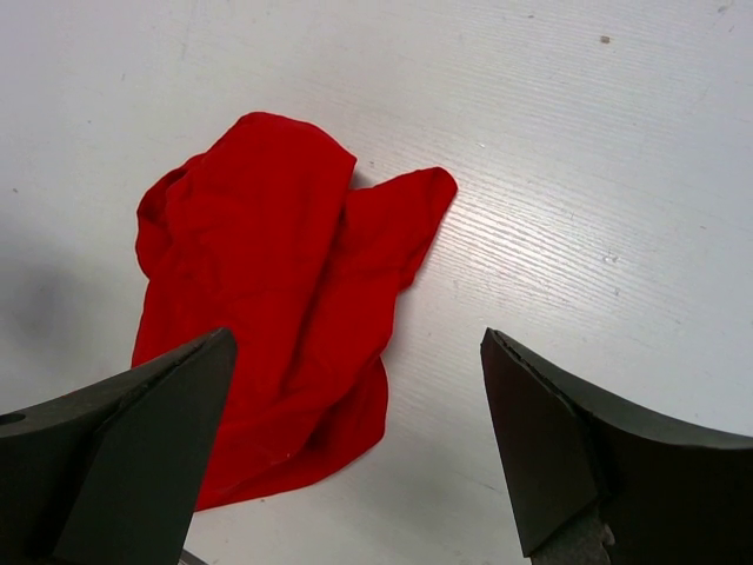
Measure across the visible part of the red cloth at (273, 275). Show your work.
Real size ~ 29.9 cm
Opposite edges: (204, 508), (318, 128)
Apparent size = sqrt((318 - 204)**2 + (508 - 128)**2) = 397 px
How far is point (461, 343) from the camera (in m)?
0.330
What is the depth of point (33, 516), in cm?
6.4
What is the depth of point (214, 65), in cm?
39.7
